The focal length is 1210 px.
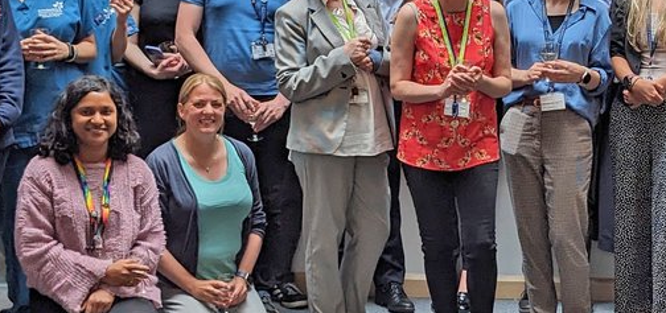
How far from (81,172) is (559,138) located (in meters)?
1.57

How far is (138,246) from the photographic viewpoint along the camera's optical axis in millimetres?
3887

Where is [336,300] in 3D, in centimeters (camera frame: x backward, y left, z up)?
(-420, -1, -49)

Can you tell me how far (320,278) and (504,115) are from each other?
85cm

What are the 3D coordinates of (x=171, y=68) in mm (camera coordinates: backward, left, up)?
(-4531, 592, 327)

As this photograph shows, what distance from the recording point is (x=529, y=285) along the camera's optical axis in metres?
4.31

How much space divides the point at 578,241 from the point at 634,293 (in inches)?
13.2

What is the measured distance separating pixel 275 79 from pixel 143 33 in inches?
22.0

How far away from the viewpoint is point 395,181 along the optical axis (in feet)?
15.9

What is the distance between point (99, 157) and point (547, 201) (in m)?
1.52

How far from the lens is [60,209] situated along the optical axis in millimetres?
3759

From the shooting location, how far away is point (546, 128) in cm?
412

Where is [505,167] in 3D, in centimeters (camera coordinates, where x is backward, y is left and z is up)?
(-439, -63, -4)

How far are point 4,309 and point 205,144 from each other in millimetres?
1166

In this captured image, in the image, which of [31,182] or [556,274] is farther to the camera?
[556,274]

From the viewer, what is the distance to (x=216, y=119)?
406 cm

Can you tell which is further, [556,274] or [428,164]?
[556,274]

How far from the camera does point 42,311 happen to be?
3.81 meters

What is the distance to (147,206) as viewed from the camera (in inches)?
154

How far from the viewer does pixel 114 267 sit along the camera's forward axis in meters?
3.77
